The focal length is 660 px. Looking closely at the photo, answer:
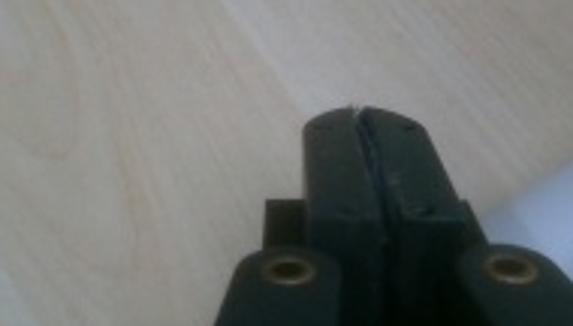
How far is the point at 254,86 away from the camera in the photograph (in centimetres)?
14.4

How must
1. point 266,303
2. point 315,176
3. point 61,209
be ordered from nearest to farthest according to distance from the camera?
1. point 266,303
2. point 315,176
3. point 61,209

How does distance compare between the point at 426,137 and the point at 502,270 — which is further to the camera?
the point at 426,137

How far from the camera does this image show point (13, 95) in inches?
5.74

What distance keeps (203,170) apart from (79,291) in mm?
34

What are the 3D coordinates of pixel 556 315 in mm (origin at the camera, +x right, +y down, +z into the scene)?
(26, 15, 64)

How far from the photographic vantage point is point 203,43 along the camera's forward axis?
148 millimetres

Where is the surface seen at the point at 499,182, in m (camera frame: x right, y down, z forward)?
(0.044, 0.004, 0.134)

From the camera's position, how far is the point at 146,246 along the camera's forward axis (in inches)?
5.20

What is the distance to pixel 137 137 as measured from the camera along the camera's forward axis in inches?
5.54

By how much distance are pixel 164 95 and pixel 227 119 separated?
1.5 centimetres

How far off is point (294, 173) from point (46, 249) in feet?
0.170

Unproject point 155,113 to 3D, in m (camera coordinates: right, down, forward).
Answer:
(-0.028, -0.011, 0.143)

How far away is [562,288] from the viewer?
0.225ft

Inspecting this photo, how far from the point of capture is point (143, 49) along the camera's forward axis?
0.149 m

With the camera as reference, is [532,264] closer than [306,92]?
Yes

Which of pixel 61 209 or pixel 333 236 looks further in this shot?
pixel 61 209

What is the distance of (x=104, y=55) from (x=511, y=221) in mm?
95

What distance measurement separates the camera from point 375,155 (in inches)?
3.71

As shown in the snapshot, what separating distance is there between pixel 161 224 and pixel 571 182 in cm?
8.0

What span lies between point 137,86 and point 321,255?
3.30 inches

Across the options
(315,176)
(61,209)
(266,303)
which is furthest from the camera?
(61,209)

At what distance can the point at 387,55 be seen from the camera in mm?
145
